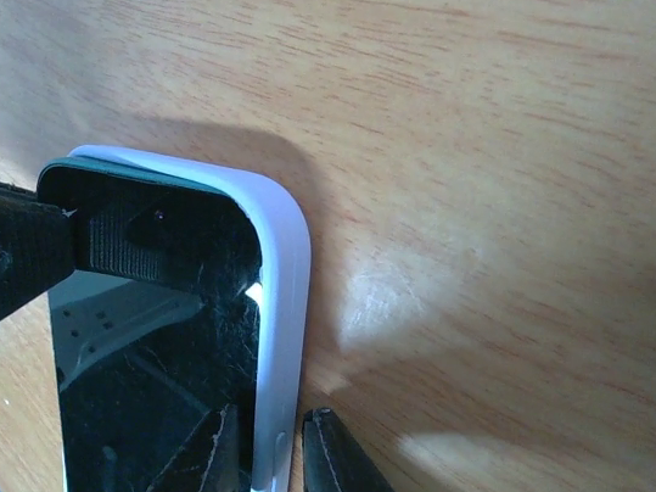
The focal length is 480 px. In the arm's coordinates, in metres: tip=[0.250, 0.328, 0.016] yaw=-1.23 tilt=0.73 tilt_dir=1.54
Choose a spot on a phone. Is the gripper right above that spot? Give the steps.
Phone: pixel (180, 326)
Spot straight below the gripper: (271, 432)
Offset right in the picture ≈ -0.021 m
Offset up in the picture ≈ 0.018 m
Picture right, in the arm's axes = (cos(yaw), sin(yaw)) = (cos(-1.23), sin(-1.23)) = (0.334, -0.942)
Picture up, in the arm's axes = (-sin(yaw), cos(yaw)) = (0.942, 0.334)
Move = offset right × picture right + offset up × picture up = -0.021 × (0.334, -0.942) + 0.018 × (0.942, 0.334) = (0.010, 0.026) m
New position = tip + move = (0.250, 0.328) + (0.010, 0.026) = (0.260, 0.354) m
Distance to move = √(0.010² + 0.026²) = 0.028 m
Lined up (within 0.02 m)? 0.028 ≥ 0.02, so no
